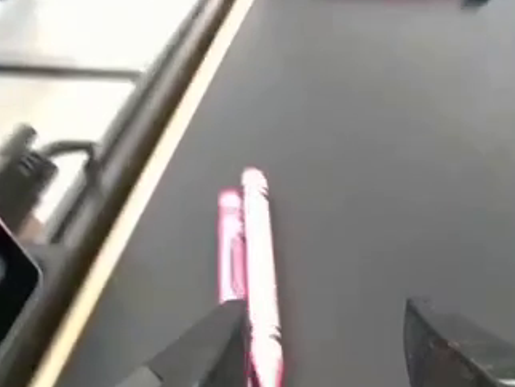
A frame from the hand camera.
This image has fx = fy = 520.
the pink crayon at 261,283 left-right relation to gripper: left
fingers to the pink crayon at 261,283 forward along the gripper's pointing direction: 5.9 centimeters
